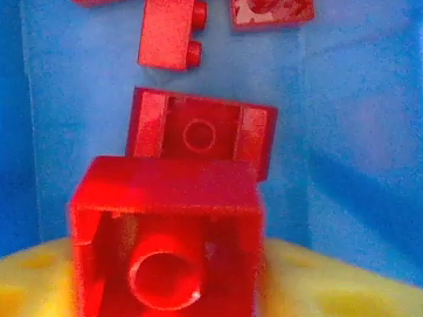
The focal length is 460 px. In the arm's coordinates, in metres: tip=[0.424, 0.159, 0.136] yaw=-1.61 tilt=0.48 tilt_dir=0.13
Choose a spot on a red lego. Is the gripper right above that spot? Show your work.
Red lego: at (167, 273)
Going straight down, the gripper lands at: (171, 261)
Error right in the image ≈ 0.000 m
Error up in the image ≈ 0.002 m
Image right, in the arm's axes = (cos(yaw), sin(yaw)) = (cos(-1.61), sin(-1.61)) = (-0.039, -0.999)
Image up, in the arm's axes = (-sin(yaw), cos(yaw)) = (0.999, -0.039)
Move = error right × image right + error up × image up = 0.000 × (-0.039, -0.999) + 0.002 × (0.999, -0.039) = (0.002, 0.000) m
Target = tip + move = (0.424, 0.159) + (0.002, 0.000) = (0.426, 0.159) m
Length of the move = √(0.002² + 0.000²) = 0.002 m
Lined up (within 0.02 m)? 0.002 < 0.02, so yes
